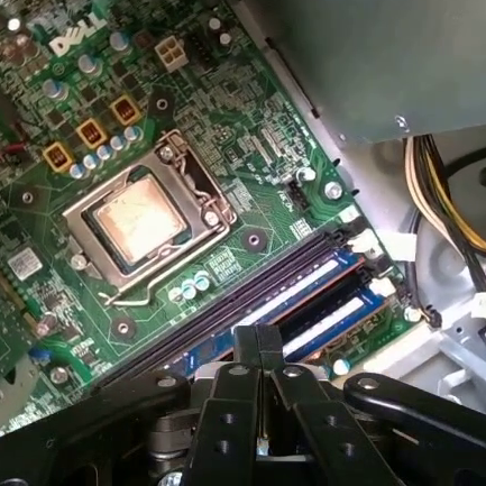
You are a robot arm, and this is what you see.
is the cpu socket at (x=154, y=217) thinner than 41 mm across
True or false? False.
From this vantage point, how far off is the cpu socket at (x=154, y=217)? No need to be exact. 200 mm.
